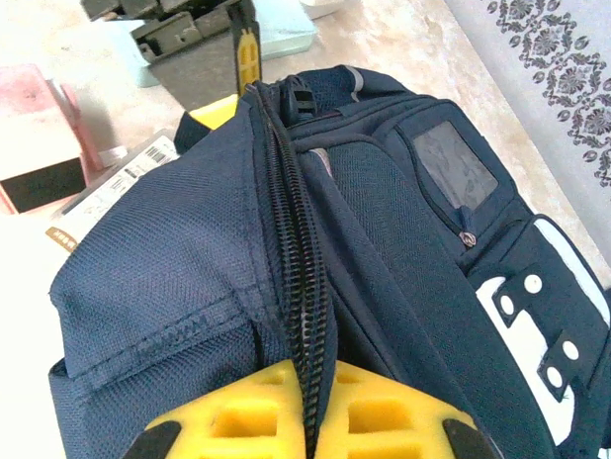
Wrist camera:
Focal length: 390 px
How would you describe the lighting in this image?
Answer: Bright, with some overexposed areas.
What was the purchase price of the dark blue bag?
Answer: Cannot be determined from the photo.
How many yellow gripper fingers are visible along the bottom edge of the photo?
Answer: There are two yellow gripper fingers along the bottom edge.
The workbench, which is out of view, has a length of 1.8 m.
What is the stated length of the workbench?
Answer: The stated length of the workbench is 1.8 m.
For the spot at [97, 154] and the bag seen at [174, 249], which is farther from the camera?
Answer: the spot at [97, 154]
